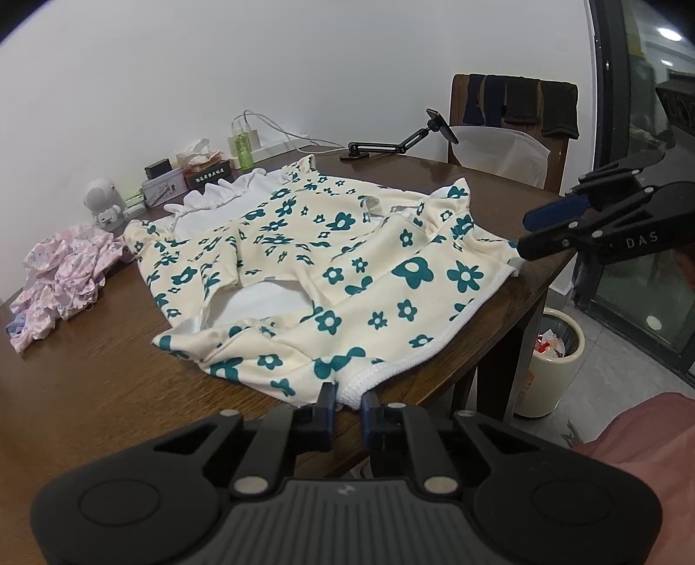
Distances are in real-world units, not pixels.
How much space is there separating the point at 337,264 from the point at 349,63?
875 millimetres

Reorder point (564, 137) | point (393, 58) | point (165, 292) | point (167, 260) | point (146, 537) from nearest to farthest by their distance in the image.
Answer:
1. point (146, 537)
2. point (165, 292)
3. point (167, 260)
4. point (564, 137)
5. point (393, 58)

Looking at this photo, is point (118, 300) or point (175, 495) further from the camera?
point (118, 300)

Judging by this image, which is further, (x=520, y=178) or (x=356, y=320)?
(x=520, y=178)

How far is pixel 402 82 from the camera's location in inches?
34.38

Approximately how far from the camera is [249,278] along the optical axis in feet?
0.870

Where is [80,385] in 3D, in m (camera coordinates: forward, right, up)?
(0.210, -0.237, -0.063)

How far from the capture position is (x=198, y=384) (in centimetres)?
19.7

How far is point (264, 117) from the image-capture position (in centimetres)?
71.4

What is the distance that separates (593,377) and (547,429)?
30.5 cm

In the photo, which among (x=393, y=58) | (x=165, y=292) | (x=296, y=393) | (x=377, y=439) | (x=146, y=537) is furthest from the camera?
(x=393, y=58)

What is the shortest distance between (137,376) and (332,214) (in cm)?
25.4

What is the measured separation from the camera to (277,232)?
1.136ft

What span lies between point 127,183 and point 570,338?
4.074ft

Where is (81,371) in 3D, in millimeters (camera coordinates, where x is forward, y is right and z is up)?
(225, -249, -53)

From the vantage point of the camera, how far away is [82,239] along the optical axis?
0.396 m

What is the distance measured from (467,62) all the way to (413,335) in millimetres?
1260

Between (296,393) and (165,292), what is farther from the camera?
(165,292)

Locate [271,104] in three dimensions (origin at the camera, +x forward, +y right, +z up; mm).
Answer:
(708, -200, 552)

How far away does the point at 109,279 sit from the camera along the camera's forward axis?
0.361 m

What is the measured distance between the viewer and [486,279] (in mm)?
228

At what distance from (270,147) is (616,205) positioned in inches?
30.59

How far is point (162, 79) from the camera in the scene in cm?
51.5
